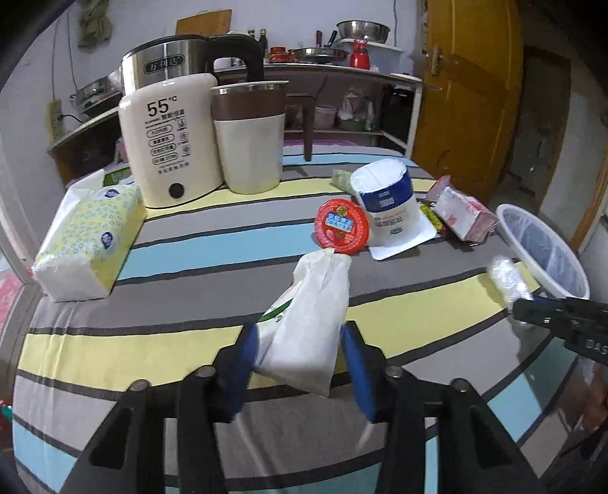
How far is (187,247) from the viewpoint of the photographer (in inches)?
7.89

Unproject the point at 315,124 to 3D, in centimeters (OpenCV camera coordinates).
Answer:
(7.1, -70.4, 101.1)

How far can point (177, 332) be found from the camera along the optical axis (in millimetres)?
139

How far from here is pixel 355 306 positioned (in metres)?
0.159

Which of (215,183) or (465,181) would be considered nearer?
(215,183)

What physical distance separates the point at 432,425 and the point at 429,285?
0.112 m

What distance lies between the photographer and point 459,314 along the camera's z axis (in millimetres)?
151

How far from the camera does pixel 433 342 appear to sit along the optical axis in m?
0.135

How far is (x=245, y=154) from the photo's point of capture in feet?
0.767

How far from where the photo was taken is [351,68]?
2.070 ft

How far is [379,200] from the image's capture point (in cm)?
15.8

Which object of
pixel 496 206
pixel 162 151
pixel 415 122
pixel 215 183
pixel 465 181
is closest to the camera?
pixel 162 151

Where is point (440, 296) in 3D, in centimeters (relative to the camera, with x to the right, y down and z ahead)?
(11.3, 2.5, 16.4)

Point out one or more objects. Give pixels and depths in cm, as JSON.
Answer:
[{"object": "white paper bag", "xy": [308, 323], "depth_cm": 11.0}]

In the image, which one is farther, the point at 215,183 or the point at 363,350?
the point at 215,183

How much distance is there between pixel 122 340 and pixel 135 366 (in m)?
0.028

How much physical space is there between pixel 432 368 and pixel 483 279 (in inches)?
4.73

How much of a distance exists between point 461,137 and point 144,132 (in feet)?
4.761
